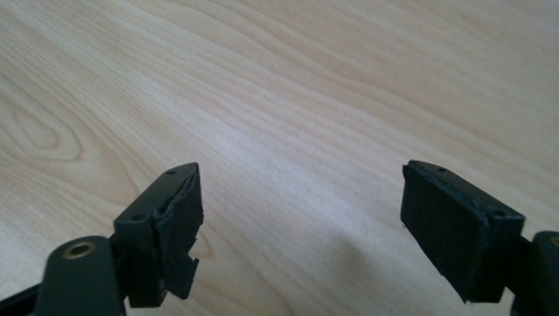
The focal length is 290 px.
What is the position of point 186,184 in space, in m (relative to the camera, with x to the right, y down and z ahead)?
(-0.026, 0.008, 0.080)

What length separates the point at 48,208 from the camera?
0.403 ft

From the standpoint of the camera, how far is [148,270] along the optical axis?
0.064m

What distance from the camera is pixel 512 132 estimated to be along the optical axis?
163mm

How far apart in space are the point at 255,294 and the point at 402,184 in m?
0.087

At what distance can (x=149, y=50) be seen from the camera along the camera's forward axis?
17.0 cm

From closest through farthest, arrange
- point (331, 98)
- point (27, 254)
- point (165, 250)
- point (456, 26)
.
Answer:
1. point (165, 250)
2. point (27, 254)
3. point (331, 98)
4. point (456, 26)

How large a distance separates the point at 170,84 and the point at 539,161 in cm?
20.7

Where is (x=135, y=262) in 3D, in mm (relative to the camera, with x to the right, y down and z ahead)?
(-32, 23, 63)

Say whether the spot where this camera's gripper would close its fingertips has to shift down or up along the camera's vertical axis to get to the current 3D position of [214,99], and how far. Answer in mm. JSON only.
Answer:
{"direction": "up", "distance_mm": 39}

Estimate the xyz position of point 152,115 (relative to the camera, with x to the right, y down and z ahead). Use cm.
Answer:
(-6.6, -2.2, 14.9)

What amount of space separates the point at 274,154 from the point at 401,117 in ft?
0.250

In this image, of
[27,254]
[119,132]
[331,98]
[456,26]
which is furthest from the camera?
[456,26]

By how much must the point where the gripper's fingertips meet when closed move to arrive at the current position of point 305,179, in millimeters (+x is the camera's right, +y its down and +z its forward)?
(4, 4, 27)

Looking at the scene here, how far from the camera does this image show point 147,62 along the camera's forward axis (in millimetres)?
166

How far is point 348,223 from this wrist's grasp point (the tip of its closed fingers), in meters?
0.038

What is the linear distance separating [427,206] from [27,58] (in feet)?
0.692

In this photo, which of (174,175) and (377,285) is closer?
(174,175)

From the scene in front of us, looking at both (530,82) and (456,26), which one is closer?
(530,82)

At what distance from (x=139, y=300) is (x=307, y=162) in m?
0.097

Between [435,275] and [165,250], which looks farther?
[435,275]

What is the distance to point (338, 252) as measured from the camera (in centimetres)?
12.5

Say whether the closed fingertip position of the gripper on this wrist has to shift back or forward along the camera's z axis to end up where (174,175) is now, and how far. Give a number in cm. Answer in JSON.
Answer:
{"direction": "back", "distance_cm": 2.9}

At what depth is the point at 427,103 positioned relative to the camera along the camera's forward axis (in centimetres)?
16.8

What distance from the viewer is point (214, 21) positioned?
0.187 meters

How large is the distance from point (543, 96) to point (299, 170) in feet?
0.539

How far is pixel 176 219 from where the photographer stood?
0.073 metres
